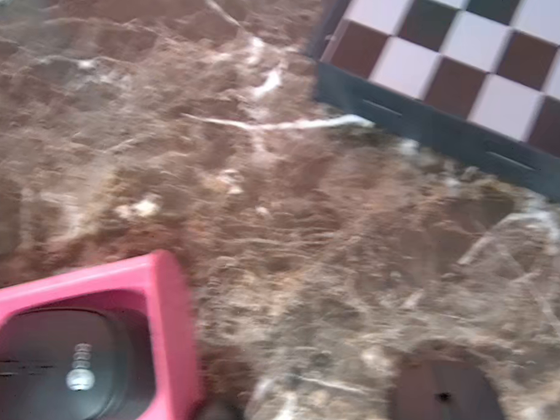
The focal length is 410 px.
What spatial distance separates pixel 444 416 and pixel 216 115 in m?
0.215

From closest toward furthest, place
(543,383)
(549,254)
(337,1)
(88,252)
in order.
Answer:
(543,383) < (549,254) < (337,1) < (88,252)

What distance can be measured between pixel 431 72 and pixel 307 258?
115 mm

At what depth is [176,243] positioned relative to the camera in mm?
260

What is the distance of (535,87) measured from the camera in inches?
8.31

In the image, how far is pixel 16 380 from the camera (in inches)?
8.38

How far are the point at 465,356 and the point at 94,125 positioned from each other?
270mm

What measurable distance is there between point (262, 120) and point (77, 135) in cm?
12.6

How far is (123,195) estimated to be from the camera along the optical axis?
278mm

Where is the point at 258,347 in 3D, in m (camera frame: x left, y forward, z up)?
(0.012, 0.230, -0.074)

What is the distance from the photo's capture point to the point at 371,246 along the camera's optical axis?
0.236m

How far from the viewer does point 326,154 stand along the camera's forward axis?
26.1 cm

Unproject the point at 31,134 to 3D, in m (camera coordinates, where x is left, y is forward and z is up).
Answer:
(0.165, 0.306, 0.044)

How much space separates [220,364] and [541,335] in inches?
6.98

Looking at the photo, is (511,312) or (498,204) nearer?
(511,312)

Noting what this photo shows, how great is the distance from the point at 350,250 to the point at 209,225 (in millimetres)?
87

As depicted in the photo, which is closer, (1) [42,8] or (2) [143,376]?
(2) [143,376]

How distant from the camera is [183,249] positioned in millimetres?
258

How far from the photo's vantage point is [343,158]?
0.258m

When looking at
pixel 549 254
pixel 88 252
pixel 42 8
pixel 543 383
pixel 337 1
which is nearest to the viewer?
pixel 543 383

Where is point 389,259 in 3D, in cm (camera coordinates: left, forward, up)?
(-6.4, 23.2, -2.7)

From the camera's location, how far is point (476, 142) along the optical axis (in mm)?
221

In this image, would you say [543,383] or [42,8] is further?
[42,8]
